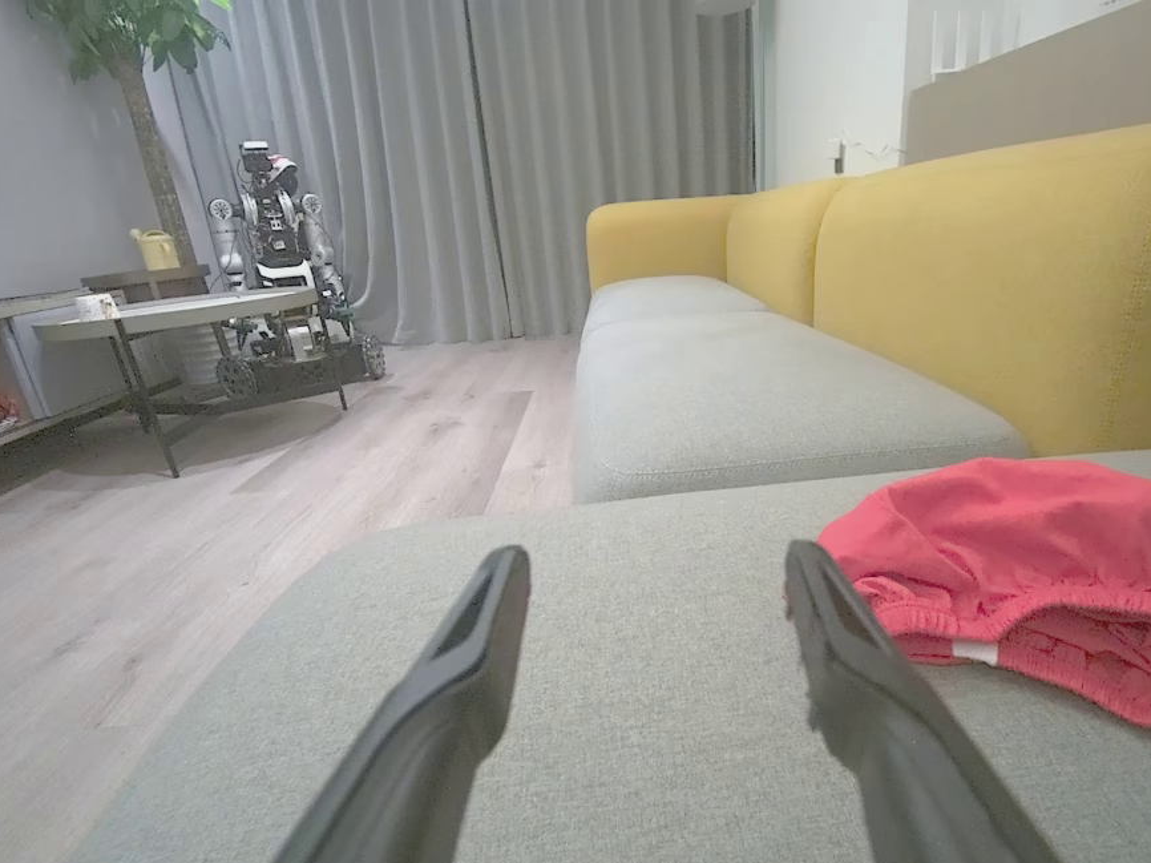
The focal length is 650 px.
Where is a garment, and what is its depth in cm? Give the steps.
Position in the image: (1074, 573)
Edge pixels: (1063, 687), (1123, 473)
Span in pixels = √((1123 − 1063)² + (687 − 473)²) = 222 px
Actual span ≈ 10.8 cm
Distance = focal length × actual span ÷ span in pixels = 650 × 10.8 ÷ 222 = 31.6 cm
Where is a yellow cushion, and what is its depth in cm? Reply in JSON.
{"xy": [1105, 277], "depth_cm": 70.7}
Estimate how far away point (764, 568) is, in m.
0.430
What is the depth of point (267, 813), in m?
0.289
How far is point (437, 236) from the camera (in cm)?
366.7
